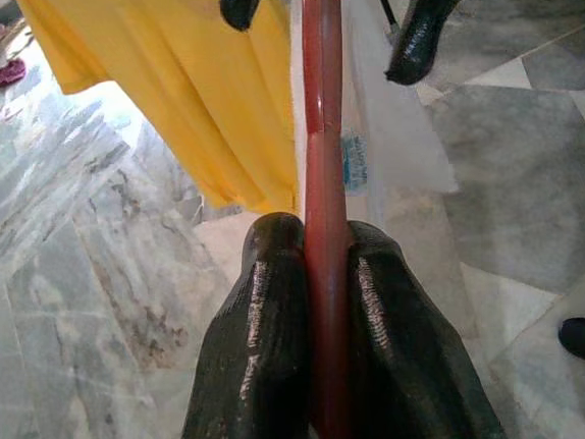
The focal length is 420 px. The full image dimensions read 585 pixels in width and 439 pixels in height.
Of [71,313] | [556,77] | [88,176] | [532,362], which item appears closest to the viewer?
[532,362]

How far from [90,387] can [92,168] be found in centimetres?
76.0

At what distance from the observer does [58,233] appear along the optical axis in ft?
4.433

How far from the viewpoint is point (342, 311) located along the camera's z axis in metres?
0.070

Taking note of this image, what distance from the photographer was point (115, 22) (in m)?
0.565

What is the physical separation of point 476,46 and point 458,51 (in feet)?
0.147

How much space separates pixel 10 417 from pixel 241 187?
897 millimetres

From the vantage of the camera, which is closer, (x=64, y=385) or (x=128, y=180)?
(x=64, y=385)

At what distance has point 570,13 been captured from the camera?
3.285 ft

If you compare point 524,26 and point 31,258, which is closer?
point 524,26

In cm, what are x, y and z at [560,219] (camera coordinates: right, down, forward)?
(52.2, 0.0, 80.9)

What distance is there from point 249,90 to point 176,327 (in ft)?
2.126

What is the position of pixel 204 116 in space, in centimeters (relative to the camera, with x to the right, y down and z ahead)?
(-14.1, -16.5, 65.9)

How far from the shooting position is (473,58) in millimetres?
1048

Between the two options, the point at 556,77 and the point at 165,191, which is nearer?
the point at 556,77

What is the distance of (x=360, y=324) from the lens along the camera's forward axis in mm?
65

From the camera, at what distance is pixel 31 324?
1.207m

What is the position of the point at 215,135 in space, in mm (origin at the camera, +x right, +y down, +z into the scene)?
(-129, -141, 693)

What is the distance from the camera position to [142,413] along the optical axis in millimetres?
937

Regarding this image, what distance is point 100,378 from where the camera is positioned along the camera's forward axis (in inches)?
40.27

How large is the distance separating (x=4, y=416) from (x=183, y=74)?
1.059 meters

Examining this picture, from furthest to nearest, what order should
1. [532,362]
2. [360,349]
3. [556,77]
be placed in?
[556,77] → [532,362] → [360,349]

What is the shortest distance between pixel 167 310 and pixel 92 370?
0.809 ft
